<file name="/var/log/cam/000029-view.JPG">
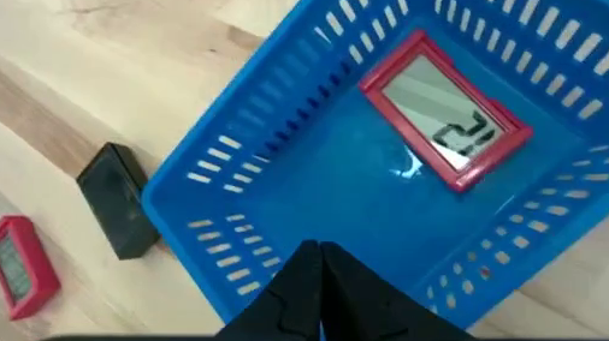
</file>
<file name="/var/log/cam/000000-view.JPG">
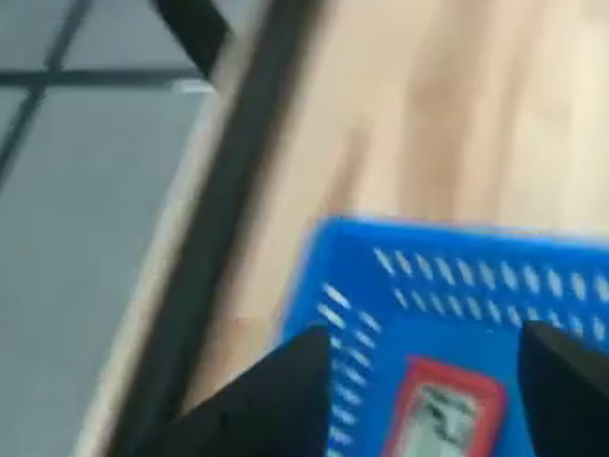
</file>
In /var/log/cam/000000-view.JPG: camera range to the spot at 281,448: 7.0 centimeters.
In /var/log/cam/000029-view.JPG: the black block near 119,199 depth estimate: 21.8 centimeters.
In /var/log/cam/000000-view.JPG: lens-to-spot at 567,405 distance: 8.1 centimeters.
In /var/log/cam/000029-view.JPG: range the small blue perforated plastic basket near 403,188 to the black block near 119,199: 15.5 centimeters.
